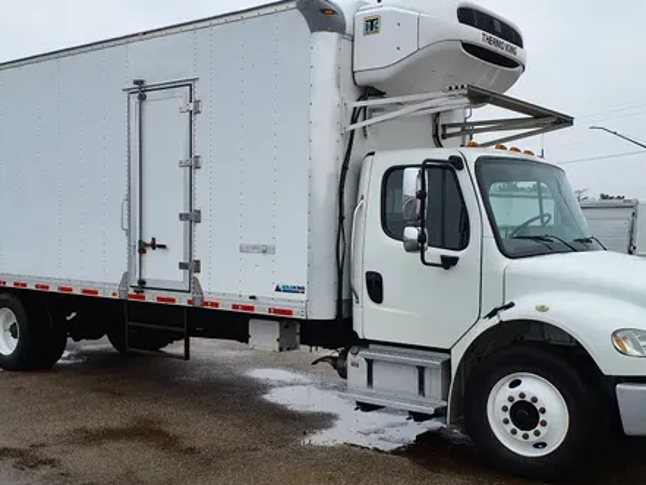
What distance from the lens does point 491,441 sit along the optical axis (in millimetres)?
6058

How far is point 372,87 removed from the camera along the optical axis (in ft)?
23.7

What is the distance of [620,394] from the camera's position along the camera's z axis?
5585 mm

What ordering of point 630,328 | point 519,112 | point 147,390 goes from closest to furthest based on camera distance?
point 630,328
point 519,112
point 147,390

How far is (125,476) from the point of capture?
597 cm

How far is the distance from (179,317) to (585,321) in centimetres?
444

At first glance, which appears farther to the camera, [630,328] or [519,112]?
[519,112]

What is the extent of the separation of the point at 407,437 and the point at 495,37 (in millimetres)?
3662

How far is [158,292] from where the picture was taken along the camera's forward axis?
8205mm

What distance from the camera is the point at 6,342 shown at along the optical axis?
10373mm

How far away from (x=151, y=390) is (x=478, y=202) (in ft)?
15.6

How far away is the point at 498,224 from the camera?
252 inches

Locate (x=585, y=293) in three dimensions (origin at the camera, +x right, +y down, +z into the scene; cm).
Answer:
(189, 37, 590)

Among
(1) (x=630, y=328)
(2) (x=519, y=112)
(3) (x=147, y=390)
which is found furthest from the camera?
(3) (x=147, y=390)

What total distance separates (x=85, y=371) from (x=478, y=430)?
6.04 m

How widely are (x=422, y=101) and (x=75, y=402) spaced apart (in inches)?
189

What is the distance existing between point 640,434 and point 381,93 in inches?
140

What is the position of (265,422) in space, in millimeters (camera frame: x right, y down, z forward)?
(-555, 1750, 7793)

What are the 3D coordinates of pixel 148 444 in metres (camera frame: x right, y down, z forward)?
(-1.51, 1.75, 6.91)

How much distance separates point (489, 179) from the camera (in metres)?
6.56

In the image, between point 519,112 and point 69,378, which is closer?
point 519,112

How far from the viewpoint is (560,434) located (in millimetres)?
5789

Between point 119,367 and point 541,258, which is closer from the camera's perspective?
point 541,258
